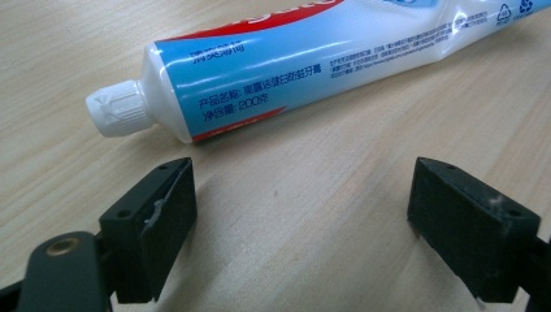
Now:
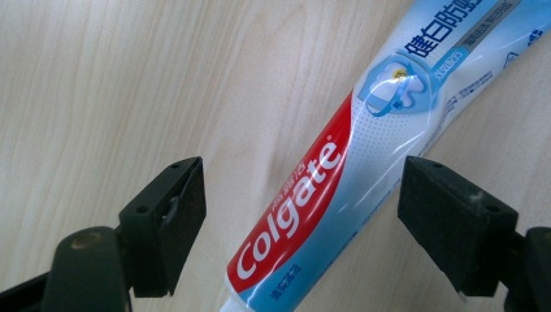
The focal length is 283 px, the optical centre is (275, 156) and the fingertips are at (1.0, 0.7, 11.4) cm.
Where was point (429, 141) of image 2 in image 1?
[421, 35]
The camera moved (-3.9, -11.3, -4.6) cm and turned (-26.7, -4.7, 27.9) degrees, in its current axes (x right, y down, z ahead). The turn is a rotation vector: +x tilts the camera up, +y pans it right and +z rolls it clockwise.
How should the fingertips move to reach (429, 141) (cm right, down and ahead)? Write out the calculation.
Same point in image 1: (421, 35)
Lens distortion: small
Corrected for the turn = (421, 35) rotated by (26.7, 4.7, -27.9) degrees = (376, -303)
Parallax in y = -303 - 141 = -444 px
Pixels from centre = -303 - 156 = -459 px
Depth = (focal length × move down - pixels from centre × move ahead) / parallax = (283 × (-11.3) - (-459) × (-4.6)) / (-444) = (-3197.9 - 2111.4) / (-444) = -5309.3 / (-444) = 12.0 cm
Right of the camera = (x - centre x) × depth / focal length = (429 - 275) × 12.0 / 283 = 6.5 cm
Down from the camera = (y - centre y) × depth / focal length = (141 - 156) × 12.0 / 283 = -0.6 cm
Offset = (right, down, depth) - fingertips = (6.5, -0.6, 12.0) - (1.0, 0.7, 11.4) = (5.5, -1.3, 0.6) cm
If I closed now, would that point be between the fingertips? no
